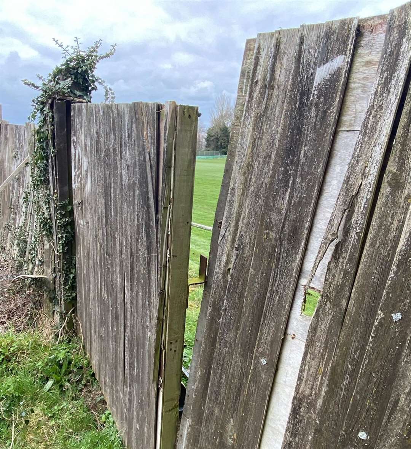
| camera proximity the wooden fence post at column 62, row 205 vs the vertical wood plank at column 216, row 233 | vertical wood plank |
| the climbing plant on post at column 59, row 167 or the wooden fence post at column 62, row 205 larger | climbing plant on post |
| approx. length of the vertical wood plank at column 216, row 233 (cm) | 182 |
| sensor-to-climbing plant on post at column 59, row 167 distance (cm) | 352 |
